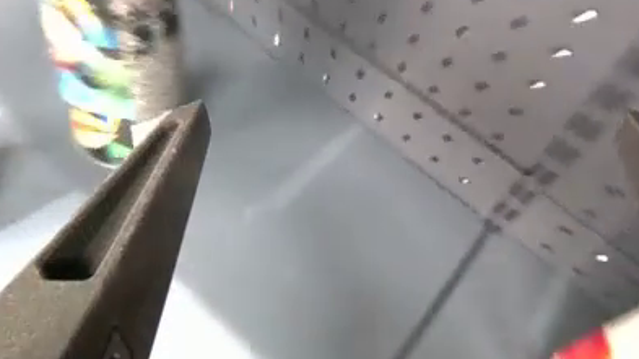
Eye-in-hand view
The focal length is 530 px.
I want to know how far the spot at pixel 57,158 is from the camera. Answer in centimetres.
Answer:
34.1 centimetres
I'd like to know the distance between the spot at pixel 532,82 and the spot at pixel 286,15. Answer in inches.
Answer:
6.7 inches
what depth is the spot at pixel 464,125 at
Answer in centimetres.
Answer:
32.3 centimetres
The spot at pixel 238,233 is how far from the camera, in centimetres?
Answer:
33.4 centimetres
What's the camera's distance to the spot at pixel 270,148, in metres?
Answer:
0.370 metres
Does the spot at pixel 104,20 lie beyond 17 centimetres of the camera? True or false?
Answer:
True
